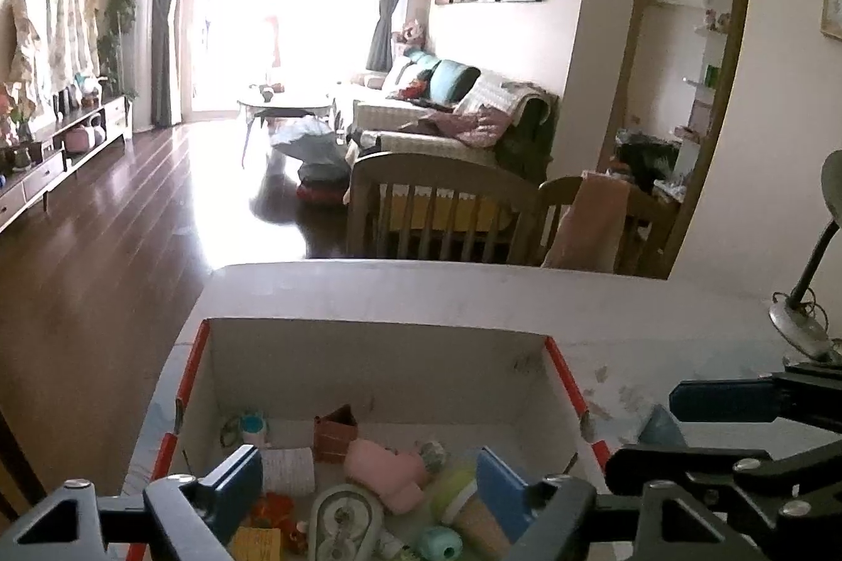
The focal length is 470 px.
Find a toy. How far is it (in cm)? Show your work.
Position in the image: (398, 477)
Edge pixels: (343, 462), (421, 488)
Span in pixels = √((421 - 343)² + (488 - 462)²) = 82 px
Physical span ≈ 5.9 cm
Distance = focal length · physical span / span in pixels = 470 · 5.9 / 82 = 33.8 cm
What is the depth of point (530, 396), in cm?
39.1
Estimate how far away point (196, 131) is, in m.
3.969
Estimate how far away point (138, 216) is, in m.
2.461
